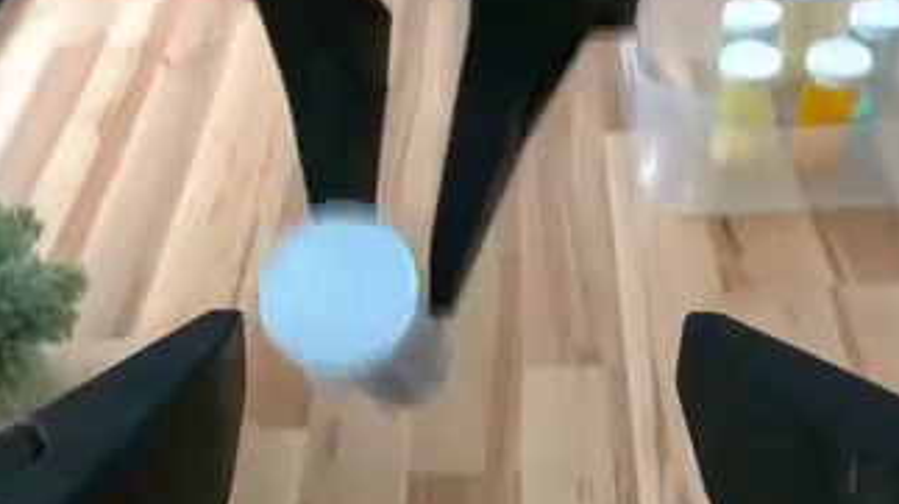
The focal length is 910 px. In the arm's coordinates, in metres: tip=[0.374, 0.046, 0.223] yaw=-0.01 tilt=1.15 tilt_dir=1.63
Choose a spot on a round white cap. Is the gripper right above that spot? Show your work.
Round white cap: pixel (755, 12)
Spot straight below the gripper: below the image
Offset right in the image ≈ 0.132 m
Offset up in the image ≈ 0.293 m
Image right, in the arm's axes = (cos(yaw), sin(yaw)) = (cos(-0.01), sin(-0.01)) = (1.000, -0.010)
Image up, in the arm's axes = (-sin(yaw), cos(yaw)) = (0.010, 1.000)
Move = offset right × image right + offset up × image up = 0.132 × (1.000, -0.010) + 0.293 × (0.010, 1.000) = (0.135, 0.292) m
Target = tip + move = (0.374, 0.046) + (0.135, 0.292) = (0.509, 0.338) m
Distance to move = √(0.135² + 0.292²) = 0.322 m
Lined up (within 0.02 m)? 0.322 ≥ 0.02, so no
